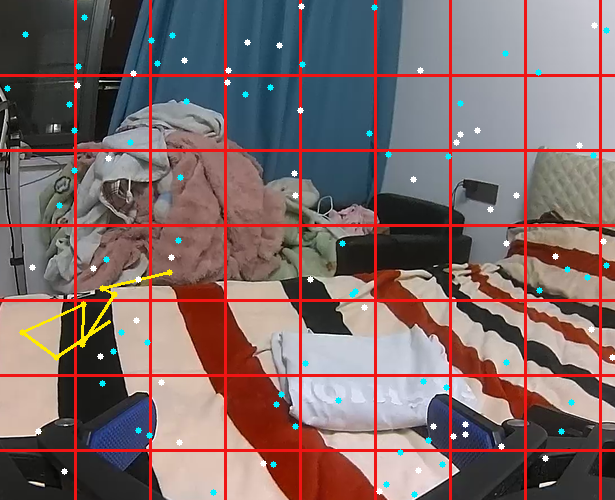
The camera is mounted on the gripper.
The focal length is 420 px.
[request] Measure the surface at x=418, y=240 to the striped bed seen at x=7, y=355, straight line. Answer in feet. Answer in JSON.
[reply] {"estimate_ft": 4.6}
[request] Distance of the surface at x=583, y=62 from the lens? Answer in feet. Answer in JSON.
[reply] {"estimate_ft": 4.1}
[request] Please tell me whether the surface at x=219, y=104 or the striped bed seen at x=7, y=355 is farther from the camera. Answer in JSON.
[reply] {"estimate": "surface at x=219, y=104"}
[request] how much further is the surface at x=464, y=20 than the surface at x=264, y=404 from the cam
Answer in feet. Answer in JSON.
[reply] {"estimate_ft": 3.9}
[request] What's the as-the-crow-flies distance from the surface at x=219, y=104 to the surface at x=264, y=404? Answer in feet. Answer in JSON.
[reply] {"estimate_ft": 5.1}
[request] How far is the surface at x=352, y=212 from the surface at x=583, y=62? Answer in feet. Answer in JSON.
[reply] {"estimate_ft": 4.0}
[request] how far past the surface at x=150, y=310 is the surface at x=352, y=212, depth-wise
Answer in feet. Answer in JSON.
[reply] {"estimate_ft": 3.8}
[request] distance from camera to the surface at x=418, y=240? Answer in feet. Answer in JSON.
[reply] {"estimate_ft": 5.2}
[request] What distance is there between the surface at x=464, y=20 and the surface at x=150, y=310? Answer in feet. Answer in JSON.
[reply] {"estimate_ft": 6.2}
